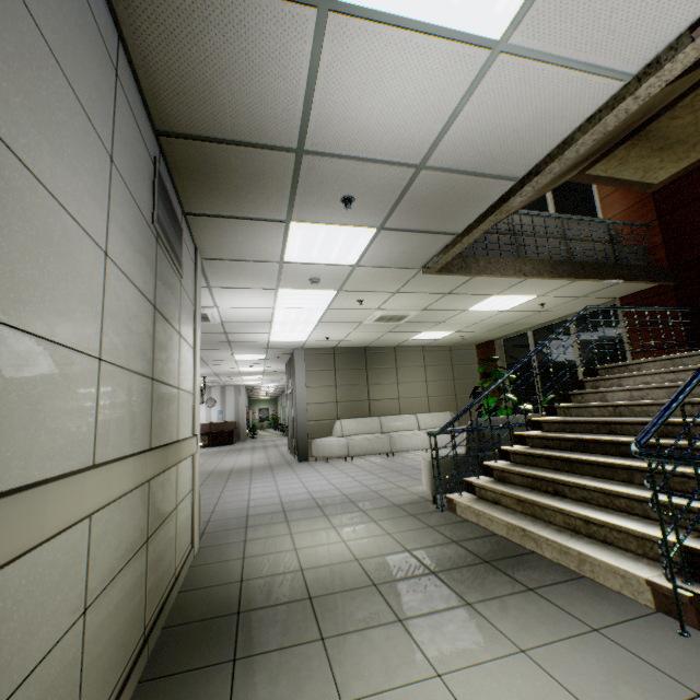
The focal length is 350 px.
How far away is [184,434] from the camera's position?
128 inches

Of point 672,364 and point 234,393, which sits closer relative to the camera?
point 672,364

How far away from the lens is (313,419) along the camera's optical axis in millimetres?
10219

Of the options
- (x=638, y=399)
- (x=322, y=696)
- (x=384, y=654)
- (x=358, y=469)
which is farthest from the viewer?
(x=358, y=469)

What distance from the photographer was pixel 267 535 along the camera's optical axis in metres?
3.98

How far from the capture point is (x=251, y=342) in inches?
368

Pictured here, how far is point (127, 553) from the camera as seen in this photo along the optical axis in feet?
5.86

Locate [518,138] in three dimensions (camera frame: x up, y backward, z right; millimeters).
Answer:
(1616, -2672, 1290)

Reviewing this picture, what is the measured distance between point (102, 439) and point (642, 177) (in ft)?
28.0

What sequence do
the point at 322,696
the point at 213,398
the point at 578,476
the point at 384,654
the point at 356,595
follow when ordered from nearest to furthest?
the point at 322,696 → the point at 384,654 → the point at 356,595 → the point at 578,476 → the point at 213,398

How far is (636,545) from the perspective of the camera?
2.55 metres

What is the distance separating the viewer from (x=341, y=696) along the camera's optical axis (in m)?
1.66

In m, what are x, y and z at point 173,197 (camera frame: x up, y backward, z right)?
(1.30, -2.98, -1.51)

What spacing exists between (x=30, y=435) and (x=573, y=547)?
134 inches

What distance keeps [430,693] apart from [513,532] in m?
2.09

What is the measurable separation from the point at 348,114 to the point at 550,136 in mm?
1575

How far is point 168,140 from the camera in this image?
8.11 ft

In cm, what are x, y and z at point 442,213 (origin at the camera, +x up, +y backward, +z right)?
(142, -365, 96)

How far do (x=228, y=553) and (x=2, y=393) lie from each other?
3.24 metres

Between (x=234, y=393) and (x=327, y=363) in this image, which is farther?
(x=234, y=393)

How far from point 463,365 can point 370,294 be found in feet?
22.5

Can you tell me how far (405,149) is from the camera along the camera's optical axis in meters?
2.71

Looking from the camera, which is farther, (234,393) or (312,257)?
(234,393)
